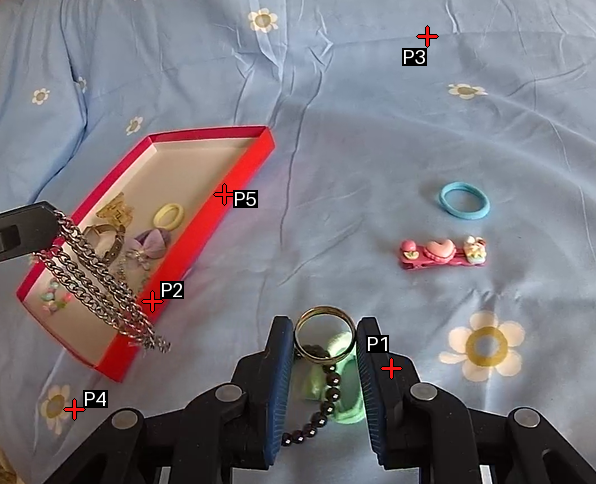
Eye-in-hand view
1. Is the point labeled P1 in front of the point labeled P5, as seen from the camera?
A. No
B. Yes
B
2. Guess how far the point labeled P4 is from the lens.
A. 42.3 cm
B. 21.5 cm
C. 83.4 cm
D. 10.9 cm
B
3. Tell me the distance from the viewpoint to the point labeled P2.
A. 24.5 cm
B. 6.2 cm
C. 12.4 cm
A
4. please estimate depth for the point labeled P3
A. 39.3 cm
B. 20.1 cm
A
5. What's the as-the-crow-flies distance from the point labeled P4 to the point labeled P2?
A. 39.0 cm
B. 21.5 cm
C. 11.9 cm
C
